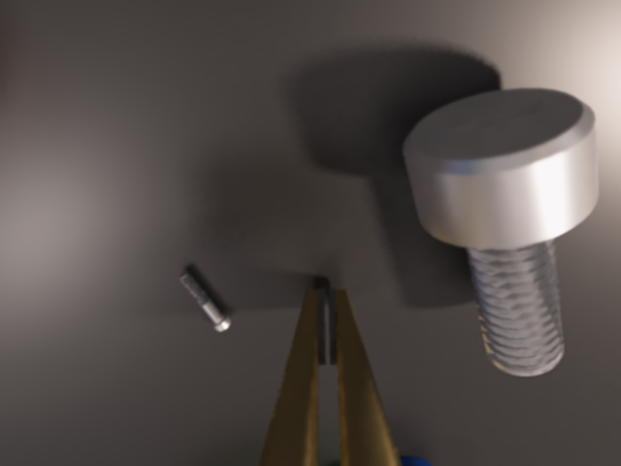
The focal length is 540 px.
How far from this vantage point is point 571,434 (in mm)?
189

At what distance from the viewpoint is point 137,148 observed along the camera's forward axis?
4.99 inches

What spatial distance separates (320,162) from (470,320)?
0.226 feet

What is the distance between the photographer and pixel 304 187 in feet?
0.442

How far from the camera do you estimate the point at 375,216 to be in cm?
14.0

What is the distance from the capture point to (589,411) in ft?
0.603

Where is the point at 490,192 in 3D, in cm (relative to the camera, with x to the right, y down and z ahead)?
(3.3, -0.7, 9.8)

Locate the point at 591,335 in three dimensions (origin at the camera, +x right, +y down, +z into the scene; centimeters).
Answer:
(8.8, 3.2, 16.6)

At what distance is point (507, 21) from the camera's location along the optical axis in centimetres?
11.8

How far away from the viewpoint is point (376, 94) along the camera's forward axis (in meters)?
0.124

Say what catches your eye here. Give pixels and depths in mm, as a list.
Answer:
- bolt [205,302]: 145 mm

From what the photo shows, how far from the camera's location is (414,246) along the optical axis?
145mm

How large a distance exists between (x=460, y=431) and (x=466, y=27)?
13.3 centimetres

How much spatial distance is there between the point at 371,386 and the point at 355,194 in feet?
0.159
